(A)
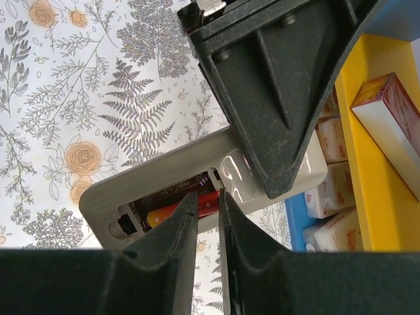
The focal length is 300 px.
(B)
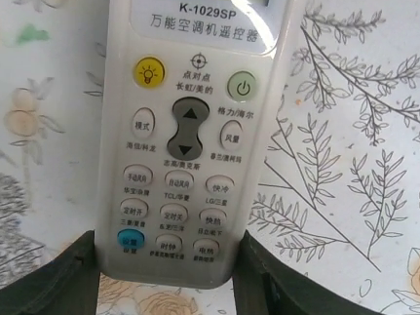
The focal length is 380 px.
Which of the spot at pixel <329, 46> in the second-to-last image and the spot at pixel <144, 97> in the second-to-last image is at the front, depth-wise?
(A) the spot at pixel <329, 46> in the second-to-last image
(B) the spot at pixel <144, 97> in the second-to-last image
(A)
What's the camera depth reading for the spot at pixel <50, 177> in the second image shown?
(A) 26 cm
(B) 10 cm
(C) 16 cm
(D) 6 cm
(C)
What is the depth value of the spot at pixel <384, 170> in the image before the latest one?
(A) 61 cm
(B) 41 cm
(B)
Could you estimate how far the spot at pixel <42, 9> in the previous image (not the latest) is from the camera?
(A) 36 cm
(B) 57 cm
(A)
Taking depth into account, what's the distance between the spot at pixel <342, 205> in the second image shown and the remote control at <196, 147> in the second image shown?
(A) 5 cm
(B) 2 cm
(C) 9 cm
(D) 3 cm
(C)
